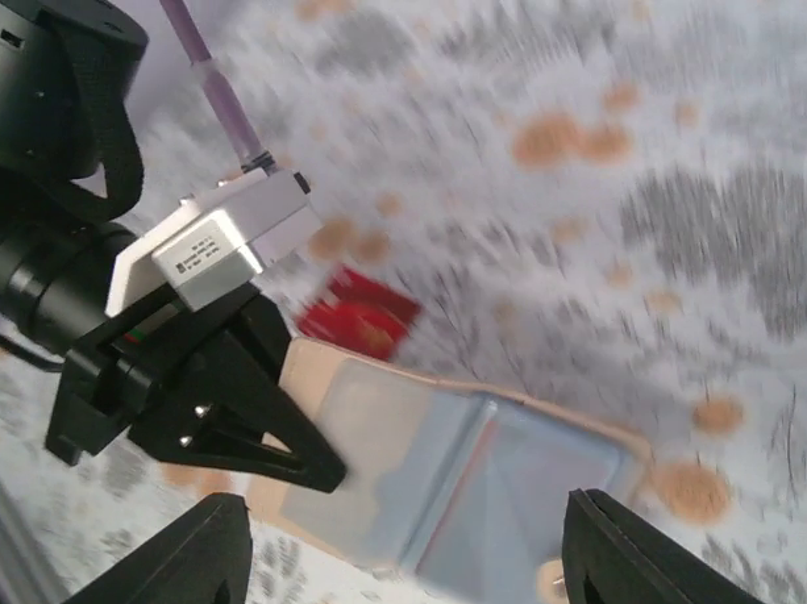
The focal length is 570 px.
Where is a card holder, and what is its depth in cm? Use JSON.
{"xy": [470, 457], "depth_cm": 23.2}
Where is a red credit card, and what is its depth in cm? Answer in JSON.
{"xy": [362, 316], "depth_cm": 39.2}
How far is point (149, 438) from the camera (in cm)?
22.6
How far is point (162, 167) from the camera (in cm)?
59.8
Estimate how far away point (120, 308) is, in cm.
19.6
